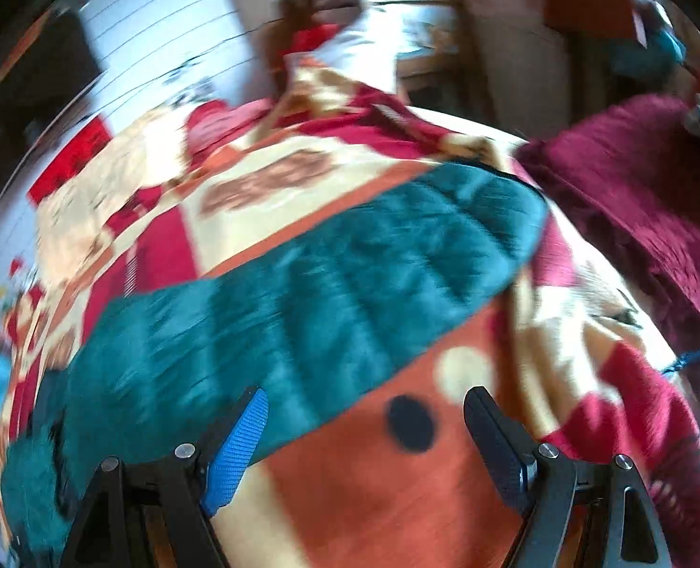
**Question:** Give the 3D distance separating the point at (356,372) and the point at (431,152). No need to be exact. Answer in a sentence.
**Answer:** The distance from the point at (356,372) to the point at (431,152) is 0.28m.

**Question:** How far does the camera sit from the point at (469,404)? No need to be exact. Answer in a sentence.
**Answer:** As far as I can tell, the point at (469,404) is 0.10m from the camera.

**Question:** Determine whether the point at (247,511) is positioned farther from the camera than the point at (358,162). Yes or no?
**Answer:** No

